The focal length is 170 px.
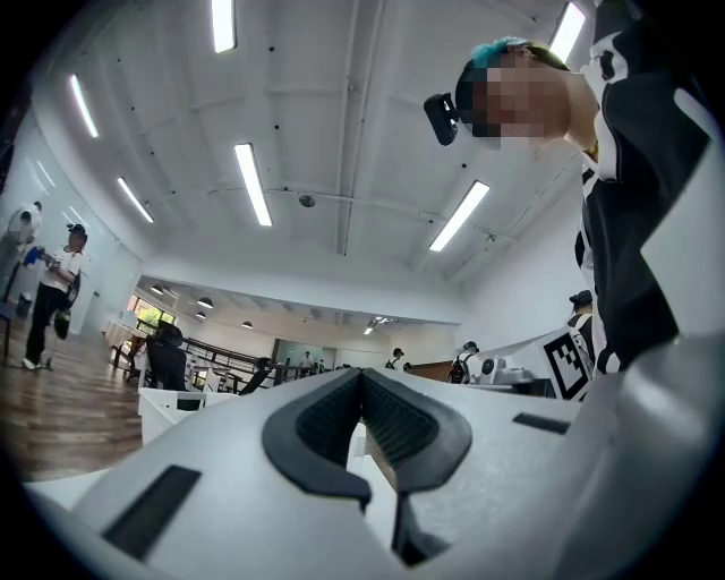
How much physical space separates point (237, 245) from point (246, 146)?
2.73m

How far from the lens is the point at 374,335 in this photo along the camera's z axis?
5.38 m

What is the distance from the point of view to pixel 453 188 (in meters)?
2.12

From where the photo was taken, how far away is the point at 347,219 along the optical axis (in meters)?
2.79

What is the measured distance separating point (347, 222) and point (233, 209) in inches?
95.59

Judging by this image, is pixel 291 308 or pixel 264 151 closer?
pixel 264 151

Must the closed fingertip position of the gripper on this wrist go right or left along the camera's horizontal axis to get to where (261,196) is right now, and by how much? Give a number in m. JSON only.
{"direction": "left", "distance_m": 1.243}

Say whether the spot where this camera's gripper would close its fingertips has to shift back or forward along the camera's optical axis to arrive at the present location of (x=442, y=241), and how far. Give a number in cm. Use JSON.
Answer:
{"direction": "forward", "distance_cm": 218.1}

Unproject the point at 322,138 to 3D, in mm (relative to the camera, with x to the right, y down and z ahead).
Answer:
(-504, -1969, 1829)

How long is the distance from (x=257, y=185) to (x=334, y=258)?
6.924 ft

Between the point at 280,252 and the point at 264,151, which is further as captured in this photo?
the point at 280,252

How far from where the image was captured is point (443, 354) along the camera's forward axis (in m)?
3.78

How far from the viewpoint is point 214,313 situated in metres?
5.06

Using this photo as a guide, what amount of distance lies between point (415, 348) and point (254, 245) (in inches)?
213.54

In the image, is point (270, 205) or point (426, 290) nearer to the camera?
point (270, 205)

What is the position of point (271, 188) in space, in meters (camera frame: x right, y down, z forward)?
(-1.540, -1.695, 2.531)

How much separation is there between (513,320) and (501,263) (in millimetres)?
1073

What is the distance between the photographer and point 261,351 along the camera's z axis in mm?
4894

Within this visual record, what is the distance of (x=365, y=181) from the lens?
7.232ft

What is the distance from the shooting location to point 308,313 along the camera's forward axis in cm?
521.3

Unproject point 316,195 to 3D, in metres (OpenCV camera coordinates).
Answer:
(-0.548, -1.145, 1.968)

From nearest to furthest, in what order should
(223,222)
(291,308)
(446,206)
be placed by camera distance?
(446,206) < (223,222) < (291,308)

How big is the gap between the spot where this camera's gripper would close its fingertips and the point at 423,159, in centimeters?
259.4

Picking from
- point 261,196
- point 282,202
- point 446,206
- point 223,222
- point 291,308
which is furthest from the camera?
point 291,308

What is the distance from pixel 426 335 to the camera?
4.79 m

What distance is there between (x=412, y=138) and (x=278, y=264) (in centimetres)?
318.8

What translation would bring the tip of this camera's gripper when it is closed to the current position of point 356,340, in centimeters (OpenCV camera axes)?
(-13.1, 167.2, 514.3)
